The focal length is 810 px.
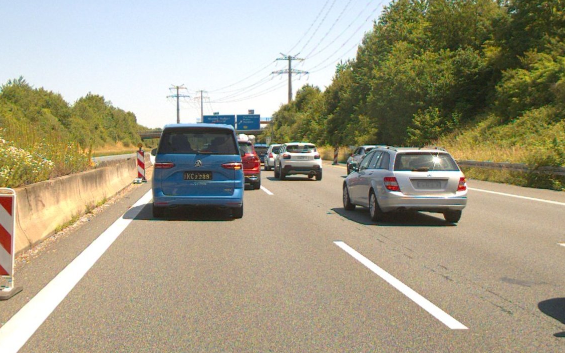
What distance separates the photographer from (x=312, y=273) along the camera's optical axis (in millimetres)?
9605

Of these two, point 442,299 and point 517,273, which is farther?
point 517,273

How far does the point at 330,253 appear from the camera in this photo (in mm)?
11407

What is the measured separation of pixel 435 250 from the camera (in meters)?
11.9

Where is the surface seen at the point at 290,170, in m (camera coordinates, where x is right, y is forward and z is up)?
(0.34, 33.88, 0.24)

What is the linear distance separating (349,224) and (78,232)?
16.8 feet

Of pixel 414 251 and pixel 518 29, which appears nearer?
pixel 414 251

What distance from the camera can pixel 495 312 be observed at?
7.58 meters

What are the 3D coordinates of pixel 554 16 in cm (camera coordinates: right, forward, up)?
(1685, 5134, 952)

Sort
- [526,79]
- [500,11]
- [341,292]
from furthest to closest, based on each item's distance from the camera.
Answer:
[500,11], [526,79], [341,292]

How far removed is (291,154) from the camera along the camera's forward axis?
3382 centimetres

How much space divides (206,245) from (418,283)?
405 centimetres

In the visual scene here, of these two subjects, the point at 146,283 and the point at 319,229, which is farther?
the point at 319,229

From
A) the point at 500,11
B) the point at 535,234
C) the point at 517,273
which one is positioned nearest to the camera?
the point at 517,273

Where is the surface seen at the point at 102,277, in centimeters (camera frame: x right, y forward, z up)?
(-205, 917, -110)

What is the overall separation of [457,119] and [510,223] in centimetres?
4264

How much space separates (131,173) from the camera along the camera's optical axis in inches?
1292

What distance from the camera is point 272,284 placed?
29.1 feet

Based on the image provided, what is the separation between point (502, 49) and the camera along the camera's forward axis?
54.5m

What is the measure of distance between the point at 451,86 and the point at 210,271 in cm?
5323

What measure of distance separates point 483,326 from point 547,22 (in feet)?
172

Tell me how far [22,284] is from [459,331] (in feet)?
14.3

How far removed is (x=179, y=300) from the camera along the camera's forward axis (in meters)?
7.93
